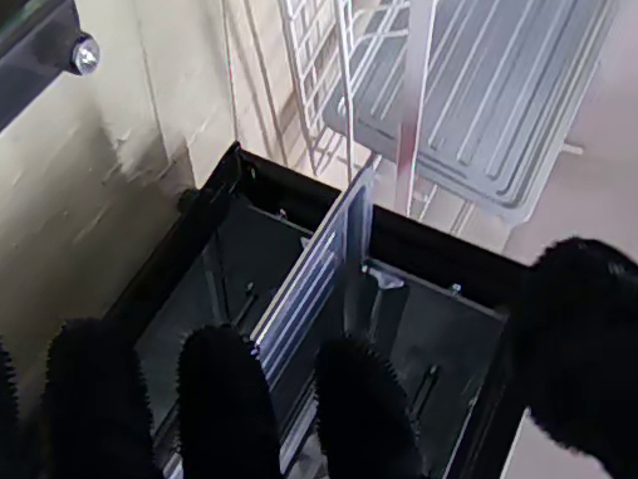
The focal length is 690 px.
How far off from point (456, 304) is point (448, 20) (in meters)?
0.26

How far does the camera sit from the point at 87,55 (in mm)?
201

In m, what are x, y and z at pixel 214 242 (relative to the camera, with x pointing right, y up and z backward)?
(-0.049, -0.002, -0.325)

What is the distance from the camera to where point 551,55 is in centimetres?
49.3

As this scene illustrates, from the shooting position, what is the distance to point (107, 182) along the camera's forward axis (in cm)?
28.7

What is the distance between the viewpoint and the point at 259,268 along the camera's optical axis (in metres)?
0.33

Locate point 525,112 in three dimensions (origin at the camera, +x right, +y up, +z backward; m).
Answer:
(0.143, 0.086, -0.481)

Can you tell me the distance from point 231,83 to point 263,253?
0.295ft

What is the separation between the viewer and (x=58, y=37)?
19.7 cm

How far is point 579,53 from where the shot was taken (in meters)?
0.49

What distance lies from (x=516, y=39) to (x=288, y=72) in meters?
0.18

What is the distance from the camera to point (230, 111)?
0.37 m

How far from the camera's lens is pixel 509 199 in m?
0.46

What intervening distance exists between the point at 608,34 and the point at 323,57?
0.21 metres

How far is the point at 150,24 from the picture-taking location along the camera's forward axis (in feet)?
0.90

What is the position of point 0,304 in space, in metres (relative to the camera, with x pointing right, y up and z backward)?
(-0.117, -0.025, -0.254)

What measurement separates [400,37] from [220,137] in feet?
0.58
